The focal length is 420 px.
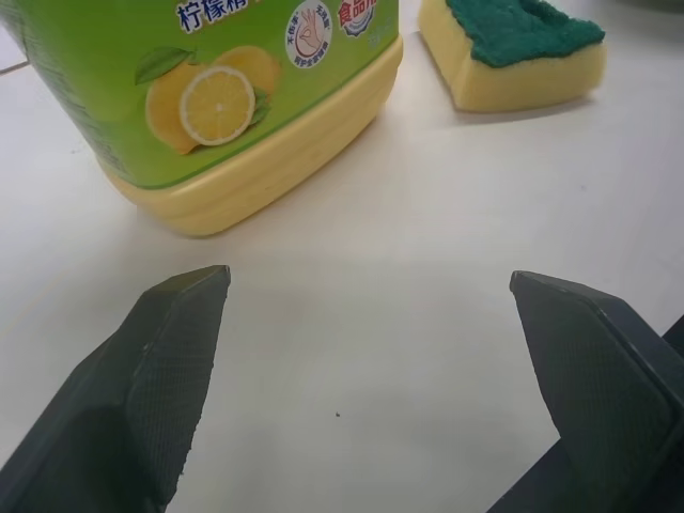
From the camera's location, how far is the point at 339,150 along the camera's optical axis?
0.660 feet

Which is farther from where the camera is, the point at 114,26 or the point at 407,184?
the point at 407,184

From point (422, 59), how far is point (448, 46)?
32 millimetres

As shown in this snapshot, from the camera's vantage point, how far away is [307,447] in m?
0.127

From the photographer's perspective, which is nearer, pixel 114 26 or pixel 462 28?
pixel 114 26

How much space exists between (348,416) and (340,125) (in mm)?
122

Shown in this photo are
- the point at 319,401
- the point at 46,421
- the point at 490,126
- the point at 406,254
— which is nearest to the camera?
the point at 46,421

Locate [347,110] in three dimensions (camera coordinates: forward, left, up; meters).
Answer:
(0.185, -0.003, 0.065)

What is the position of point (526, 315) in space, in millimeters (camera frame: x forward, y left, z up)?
(96, -42, -13)

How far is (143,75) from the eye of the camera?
0.119 metres

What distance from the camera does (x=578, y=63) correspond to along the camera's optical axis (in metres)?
0.201

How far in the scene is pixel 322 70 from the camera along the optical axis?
6.46 inches

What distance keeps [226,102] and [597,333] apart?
12.8cm

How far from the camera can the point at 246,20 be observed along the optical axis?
12.8cm

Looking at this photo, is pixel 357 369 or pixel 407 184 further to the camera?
pixel 407 184

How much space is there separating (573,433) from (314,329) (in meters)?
0.094

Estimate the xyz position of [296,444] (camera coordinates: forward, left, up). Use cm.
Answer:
(12.8, 1.4, -5.7)

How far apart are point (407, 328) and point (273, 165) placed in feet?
0.274

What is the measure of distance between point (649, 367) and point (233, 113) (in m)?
0.137

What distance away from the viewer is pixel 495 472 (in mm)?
112

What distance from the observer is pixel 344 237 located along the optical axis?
18.2cm

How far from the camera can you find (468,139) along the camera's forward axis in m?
0.212

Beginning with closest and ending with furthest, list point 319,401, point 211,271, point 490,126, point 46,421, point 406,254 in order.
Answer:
point 46,421, point 211,271, point 319,401, point 406,254, point 490,126
